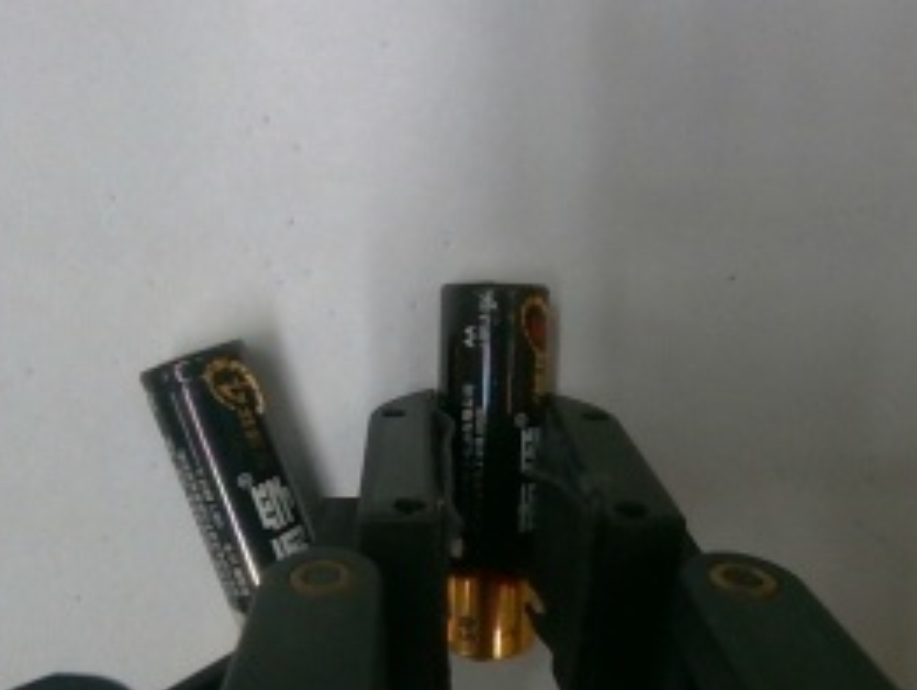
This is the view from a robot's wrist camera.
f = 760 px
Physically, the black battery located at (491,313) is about 3.2 cm in length.
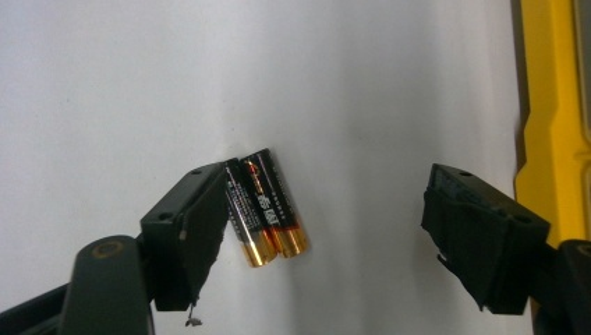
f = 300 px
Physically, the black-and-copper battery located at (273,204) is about 4.9 cm in length.
